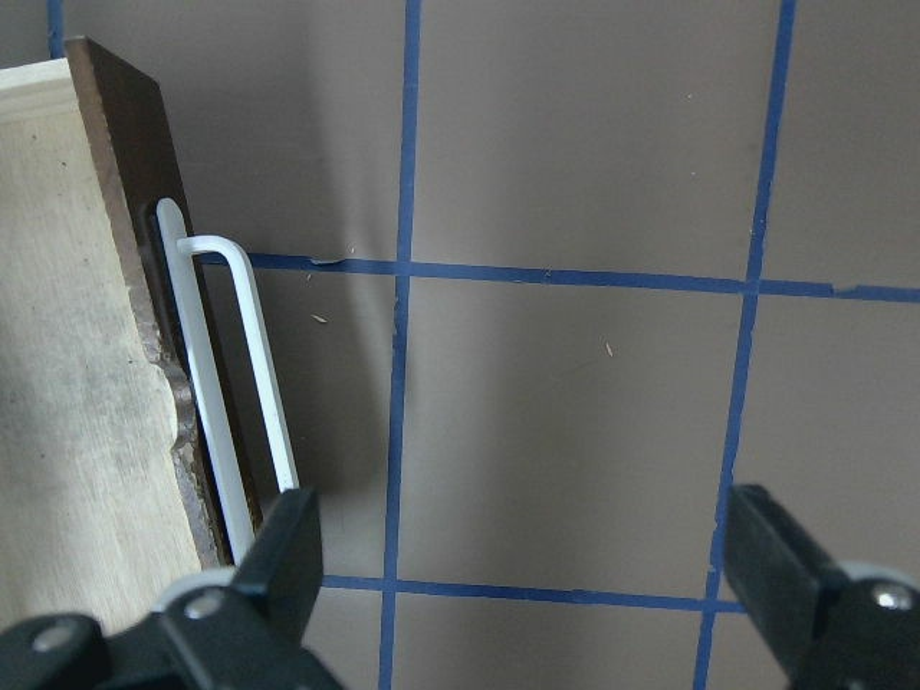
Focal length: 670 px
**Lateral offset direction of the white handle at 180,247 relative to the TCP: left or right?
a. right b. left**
b

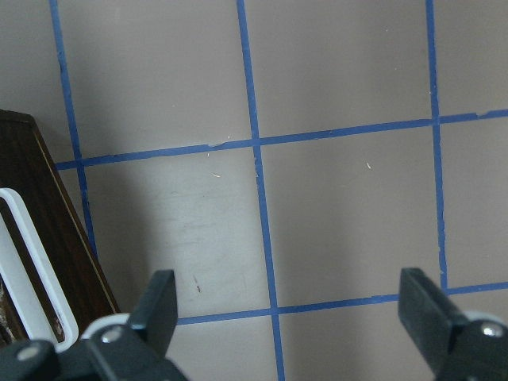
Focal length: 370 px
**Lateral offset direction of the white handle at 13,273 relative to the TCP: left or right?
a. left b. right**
a

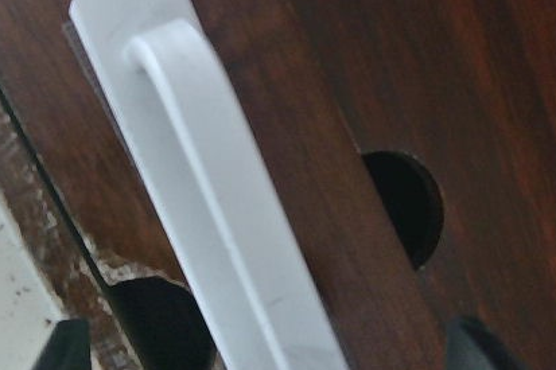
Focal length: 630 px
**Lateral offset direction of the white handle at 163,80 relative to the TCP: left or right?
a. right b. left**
b

